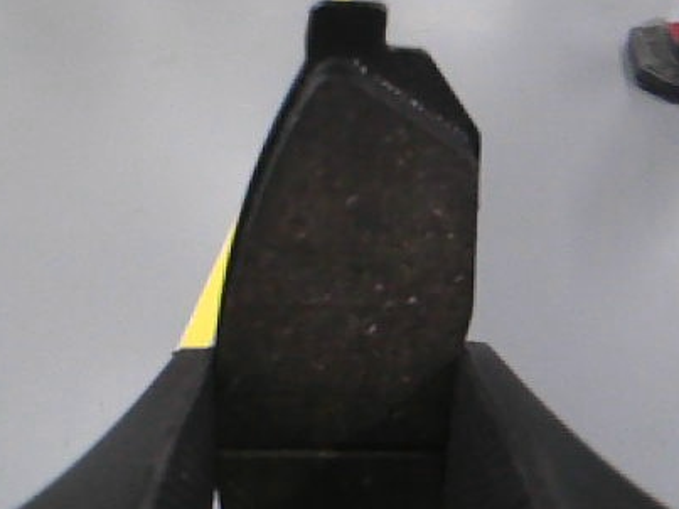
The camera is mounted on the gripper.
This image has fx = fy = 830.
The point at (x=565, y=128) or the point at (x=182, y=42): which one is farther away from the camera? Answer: point at (x=182, y=42)
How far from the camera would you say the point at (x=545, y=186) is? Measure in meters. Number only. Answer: 1.82
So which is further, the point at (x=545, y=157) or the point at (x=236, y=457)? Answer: point at (x=545, y=157)
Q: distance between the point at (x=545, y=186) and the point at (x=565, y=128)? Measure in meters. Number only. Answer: 0.24
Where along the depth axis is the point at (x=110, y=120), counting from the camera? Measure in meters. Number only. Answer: 2.06
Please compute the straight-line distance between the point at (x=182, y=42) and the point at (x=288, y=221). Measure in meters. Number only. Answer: 2.37
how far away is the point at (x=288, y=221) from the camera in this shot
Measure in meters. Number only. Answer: 0.12
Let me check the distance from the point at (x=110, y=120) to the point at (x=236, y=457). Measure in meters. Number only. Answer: 2.05
